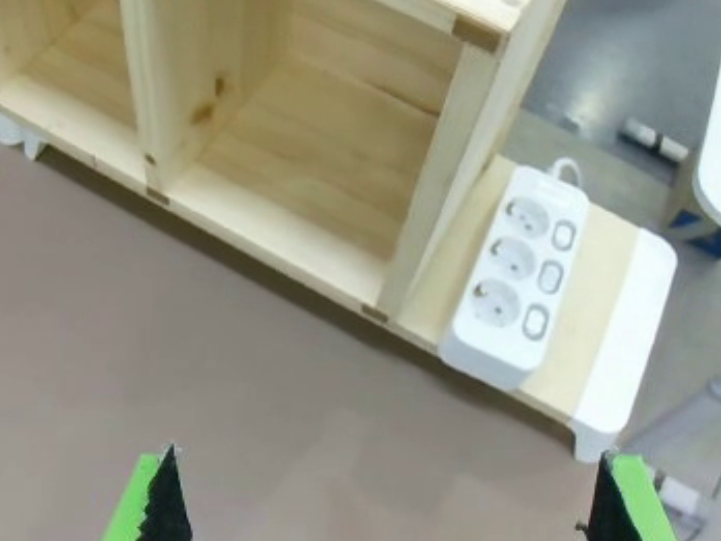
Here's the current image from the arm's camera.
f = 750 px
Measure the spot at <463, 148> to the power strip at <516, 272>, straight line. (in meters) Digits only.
0.190
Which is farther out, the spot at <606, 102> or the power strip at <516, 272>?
spot at <606, 102>
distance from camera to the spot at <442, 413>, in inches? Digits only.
22.7
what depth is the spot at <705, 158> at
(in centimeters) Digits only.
79.1
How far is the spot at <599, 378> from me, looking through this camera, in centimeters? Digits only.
55.4
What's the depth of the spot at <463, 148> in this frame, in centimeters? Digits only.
37.6
